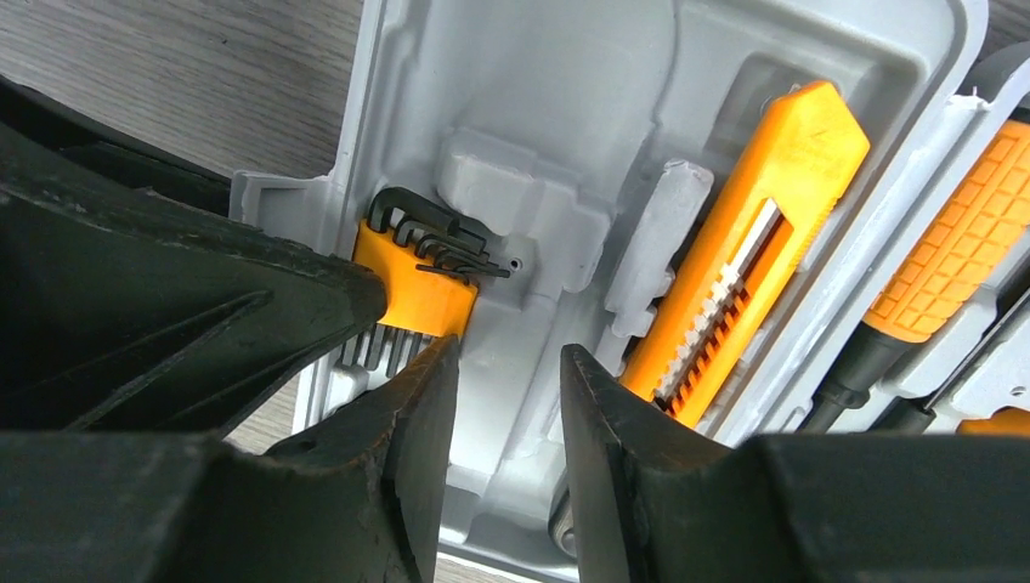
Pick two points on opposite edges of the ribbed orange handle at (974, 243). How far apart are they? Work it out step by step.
True size ≈ 1.7 cm
Edges: (936, 216), (999, 262)
Size in pixels = sqrt((999 - 936)^2 + (262 - 216)^2) = 78 px
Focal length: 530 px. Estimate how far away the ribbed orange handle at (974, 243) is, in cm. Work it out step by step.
Depth = focal length * true size / size in pixels = 530 * 1.7 / 78 = 11.6 cm
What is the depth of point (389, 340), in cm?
15.5
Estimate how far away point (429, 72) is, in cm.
12.8
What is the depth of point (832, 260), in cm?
12.0
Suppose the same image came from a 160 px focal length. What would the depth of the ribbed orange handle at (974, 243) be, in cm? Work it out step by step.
Depth = focal length * true size / size in pixels = 160 * 1.7 / 78 = 3.5 cm
